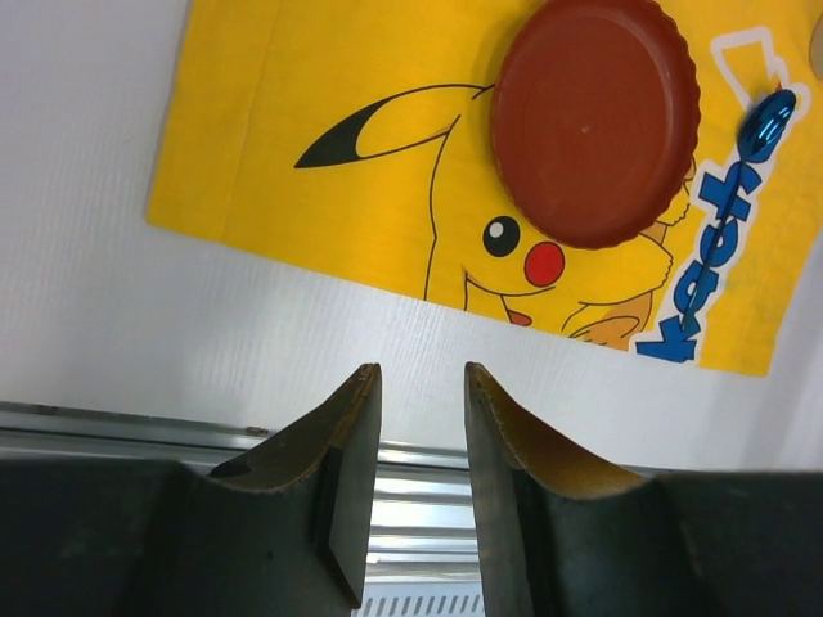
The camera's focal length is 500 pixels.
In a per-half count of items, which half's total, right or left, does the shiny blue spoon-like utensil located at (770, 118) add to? right
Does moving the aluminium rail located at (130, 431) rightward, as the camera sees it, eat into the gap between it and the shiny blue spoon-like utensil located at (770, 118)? yes
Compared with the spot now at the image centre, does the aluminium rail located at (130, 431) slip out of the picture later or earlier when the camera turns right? earlier
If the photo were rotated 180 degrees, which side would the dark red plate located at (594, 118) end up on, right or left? left
